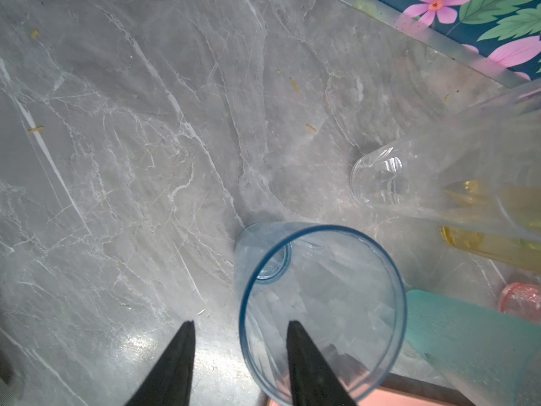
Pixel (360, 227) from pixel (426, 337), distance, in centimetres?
about 11.4 centimetres
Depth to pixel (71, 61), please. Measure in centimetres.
about 19.6 centimetres
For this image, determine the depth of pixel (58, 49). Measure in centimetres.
about 19.3 centimetres
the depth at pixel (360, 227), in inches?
about 10.8 inches
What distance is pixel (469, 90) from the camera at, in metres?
about 0.308 metres
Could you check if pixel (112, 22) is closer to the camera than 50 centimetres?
yes
